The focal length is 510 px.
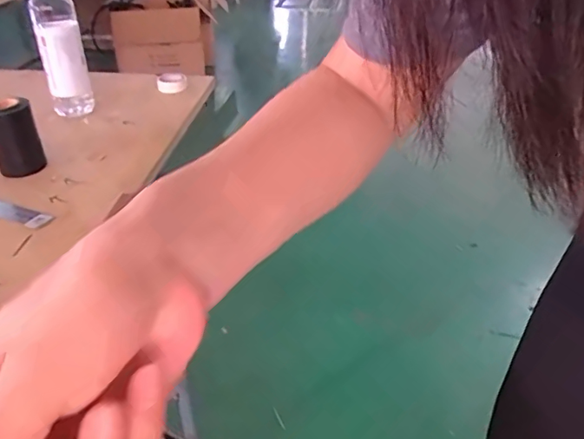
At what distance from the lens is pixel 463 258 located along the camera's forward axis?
5.669 feet

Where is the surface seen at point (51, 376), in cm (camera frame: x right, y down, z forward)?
(-7.2, 4.7, 14.9)

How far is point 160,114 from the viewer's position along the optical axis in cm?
83.2

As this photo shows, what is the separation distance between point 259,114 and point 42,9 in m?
0.616

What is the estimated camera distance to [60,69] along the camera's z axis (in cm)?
79.5

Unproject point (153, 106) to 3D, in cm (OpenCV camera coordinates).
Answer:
(-24.3, -19.8, 86.8)

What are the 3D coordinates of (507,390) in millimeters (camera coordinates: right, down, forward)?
(231, 184, 563)

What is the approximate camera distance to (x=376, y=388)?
157.6 centimetres

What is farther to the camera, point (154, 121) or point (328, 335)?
point (328, 335)

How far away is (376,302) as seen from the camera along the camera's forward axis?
63.53 inches

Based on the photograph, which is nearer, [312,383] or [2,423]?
[2,423]

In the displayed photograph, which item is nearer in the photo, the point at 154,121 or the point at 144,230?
the point at 144,230

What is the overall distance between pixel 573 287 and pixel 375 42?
0.360m

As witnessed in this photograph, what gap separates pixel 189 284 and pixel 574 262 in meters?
0.471

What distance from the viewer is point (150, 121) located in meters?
0.815

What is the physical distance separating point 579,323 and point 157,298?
47.4 centimetres

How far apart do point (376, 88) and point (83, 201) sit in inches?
16.32

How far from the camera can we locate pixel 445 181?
171.8 cm

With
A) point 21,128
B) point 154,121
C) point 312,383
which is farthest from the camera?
point 312,383

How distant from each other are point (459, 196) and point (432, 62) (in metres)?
1.487

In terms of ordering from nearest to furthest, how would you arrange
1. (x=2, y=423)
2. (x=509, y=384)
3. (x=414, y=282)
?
(x=2, y=423), (x=509, y=384), (x=414, y=282)

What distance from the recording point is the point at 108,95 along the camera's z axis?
35.00 inches

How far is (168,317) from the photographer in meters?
0.189
